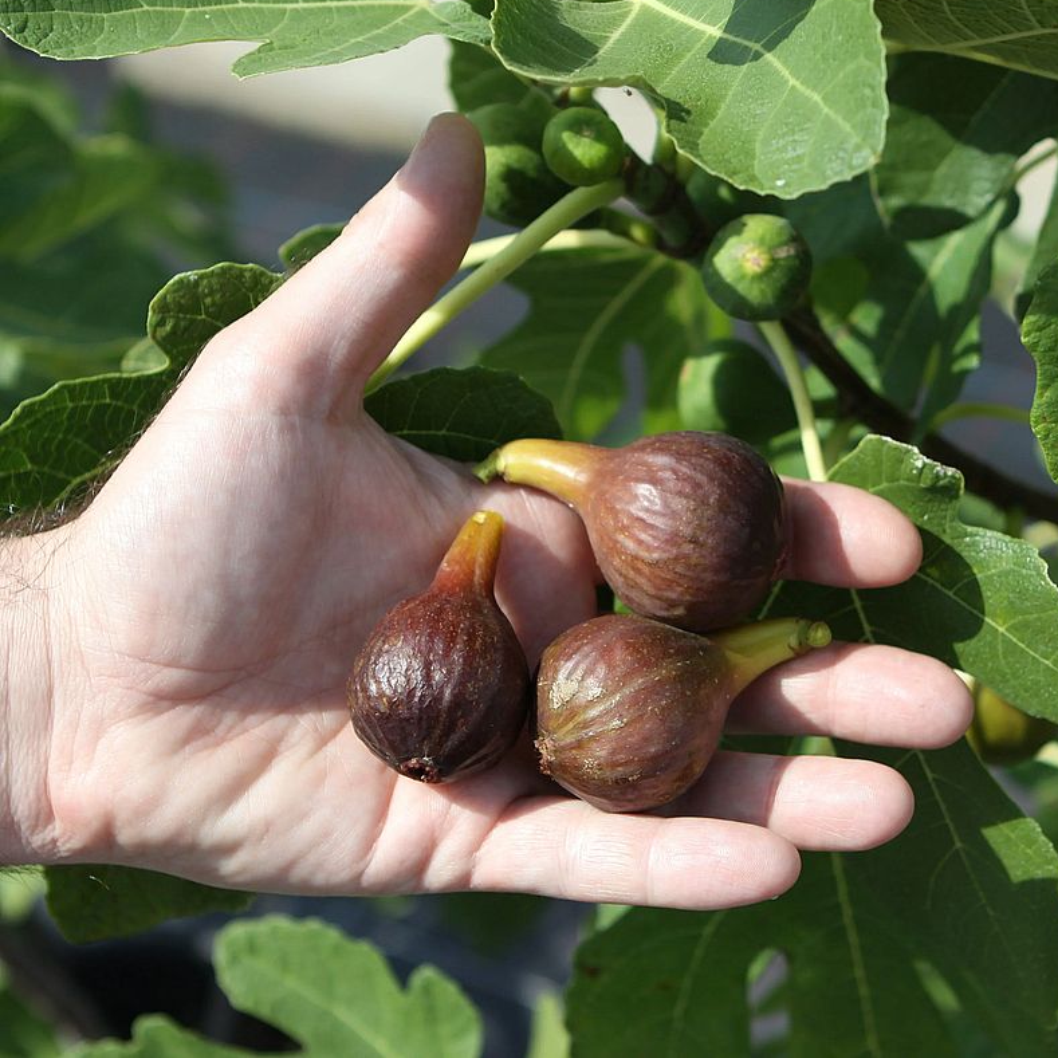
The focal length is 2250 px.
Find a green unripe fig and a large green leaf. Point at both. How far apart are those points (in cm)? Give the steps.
Green unripe fig: at (734, 392), depth ≈ 51.6 cm
Large green leaf: at (972, 602), depth ≈ 45.0 cm
Gap in the image plane ≈ 6.2 cm
Depth gap = 51.6 - 45.0 = 6.6 cm
Distance = √(gap in the image plane² + depth gap²) = √(6.2² + 6.6²) = 9.1 cm
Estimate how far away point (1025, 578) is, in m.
0.44
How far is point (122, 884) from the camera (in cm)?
51.2
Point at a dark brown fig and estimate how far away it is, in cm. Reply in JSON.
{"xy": [668, 519], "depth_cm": 45.2}
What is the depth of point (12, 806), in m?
0.48
